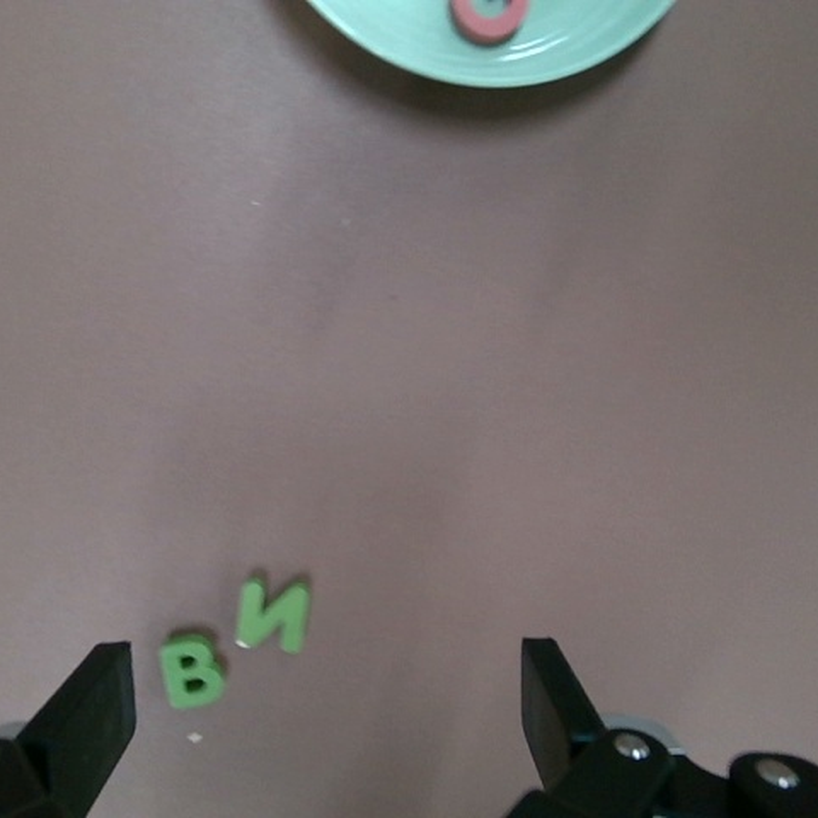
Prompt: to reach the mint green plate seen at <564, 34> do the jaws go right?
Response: yes

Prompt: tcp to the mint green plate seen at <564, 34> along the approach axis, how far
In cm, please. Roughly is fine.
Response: 13 cm

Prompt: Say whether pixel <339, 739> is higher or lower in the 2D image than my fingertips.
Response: lower

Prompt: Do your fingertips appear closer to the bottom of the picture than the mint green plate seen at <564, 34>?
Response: yes

